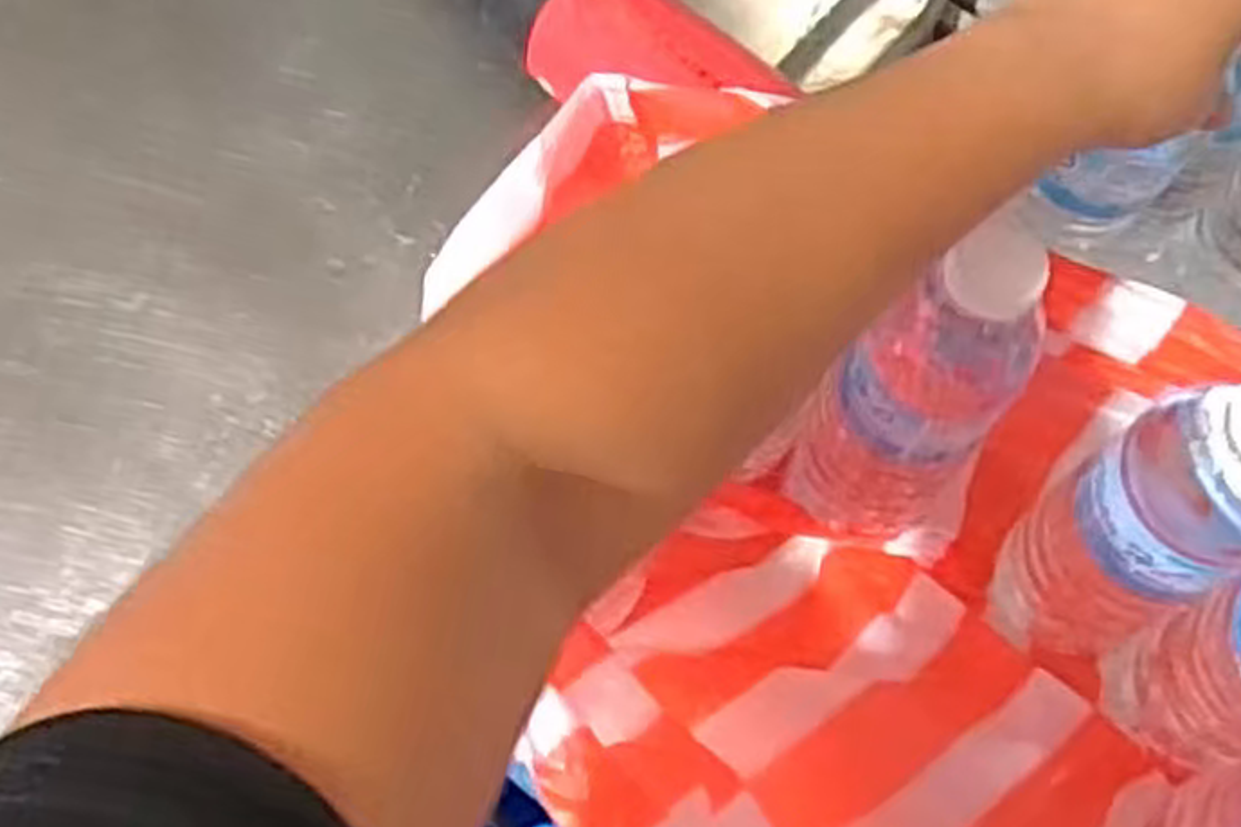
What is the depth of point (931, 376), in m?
0.472
